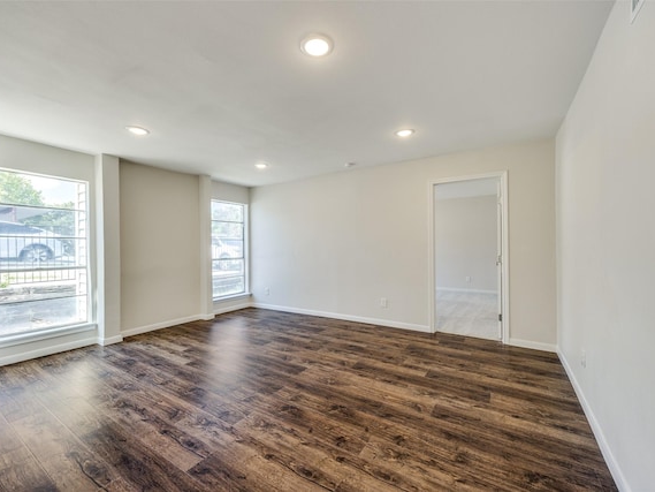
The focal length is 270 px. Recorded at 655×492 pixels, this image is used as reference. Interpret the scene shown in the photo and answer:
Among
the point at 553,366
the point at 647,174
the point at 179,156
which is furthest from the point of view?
the point at 179,156

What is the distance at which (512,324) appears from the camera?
3.28m

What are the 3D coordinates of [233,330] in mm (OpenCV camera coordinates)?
(-1436, 1287, 4268)

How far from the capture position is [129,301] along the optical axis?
4.08m

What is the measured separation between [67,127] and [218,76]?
2.03 meters

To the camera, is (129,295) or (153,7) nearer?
(153,7)

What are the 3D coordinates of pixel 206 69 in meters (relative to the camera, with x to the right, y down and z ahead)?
(-0.81, -1.19, 1.89)

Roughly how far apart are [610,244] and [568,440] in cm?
125

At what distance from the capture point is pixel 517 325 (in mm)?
3257

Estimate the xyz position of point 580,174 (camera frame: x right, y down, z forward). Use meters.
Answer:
(1.91, -0.54, 2.00)

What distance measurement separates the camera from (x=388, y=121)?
2.66 meters

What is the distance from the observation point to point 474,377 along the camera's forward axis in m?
2.54

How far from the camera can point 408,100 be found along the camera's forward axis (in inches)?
89.2

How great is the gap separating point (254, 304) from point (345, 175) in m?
3.29

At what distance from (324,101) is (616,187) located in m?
1.99

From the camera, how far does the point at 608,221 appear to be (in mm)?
1480

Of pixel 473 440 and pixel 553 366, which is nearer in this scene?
pixel 473 440

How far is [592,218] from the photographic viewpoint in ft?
5.75

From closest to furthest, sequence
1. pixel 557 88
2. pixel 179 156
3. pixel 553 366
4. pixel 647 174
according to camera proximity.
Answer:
pixel 647 174 < pixel 557 88 < pixel 553 366 < pixel 179 156

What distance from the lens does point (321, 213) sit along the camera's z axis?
4.86 m

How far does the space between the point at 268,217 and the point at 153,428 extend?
4.04 metres

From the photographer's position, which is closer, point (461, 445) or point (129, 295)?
point (461, 445)

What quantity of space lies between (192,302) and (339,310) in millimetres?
2546
